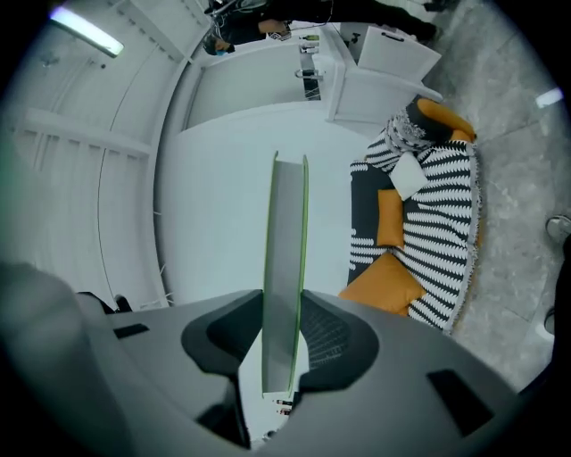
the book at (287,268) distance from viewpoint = 104mm
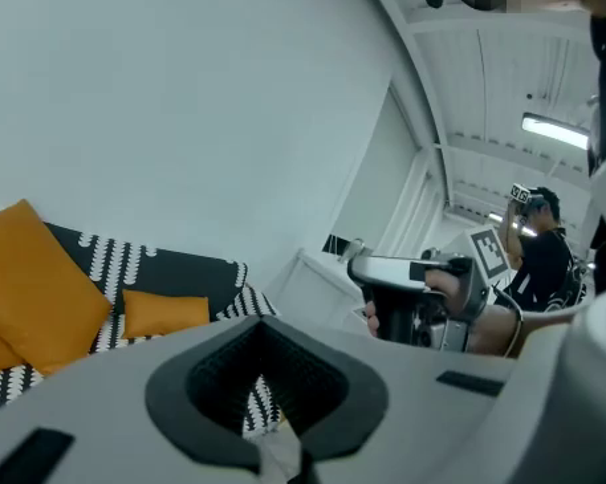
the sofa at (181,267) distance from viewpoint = 789mm
